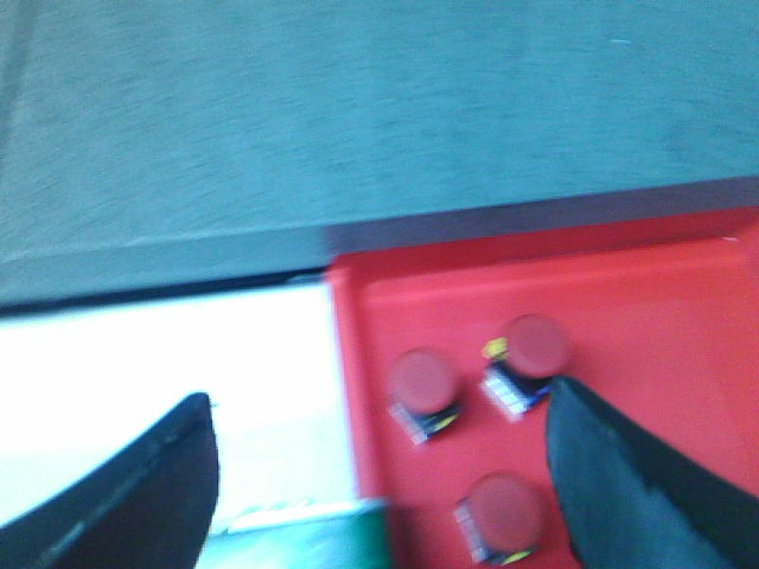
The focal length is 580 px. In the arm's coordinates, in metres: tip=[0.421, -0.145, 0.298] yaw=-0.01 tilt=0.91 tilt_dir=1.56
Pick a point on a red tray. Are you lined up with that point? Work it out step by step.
Red tray: at (655, 296)
Going straight down, the gripper lands at: (391, 555)
Gap right in the image ≈ 0.194 m
Gap up in the image ≈ 0.173 m
Image right, in the arm's axes = (cos(yaw), sin(yaw)) = (cos(-0.01), sin(-0.01)) = (1.000, -0.010)
Image up, in the arm's axes = (-sin(yaw), cos(yaw)) = (0.010, 1.000)
Move = gap right * image right + gap up * image up = 0.194 * (1.000, -0.010) + 0.173 * (0.010, 1.000) = (0.196, 0.171) m
Target = tip + move = (0.421, -0.145) + (0.196, 0.171) = (0.617, 0.026) m
Distance to move = sqrt(0.196^2 + 0.171^2) = 0.260 m
Lined up (within 0.02 m)? 0.260 >= 0.02, so no
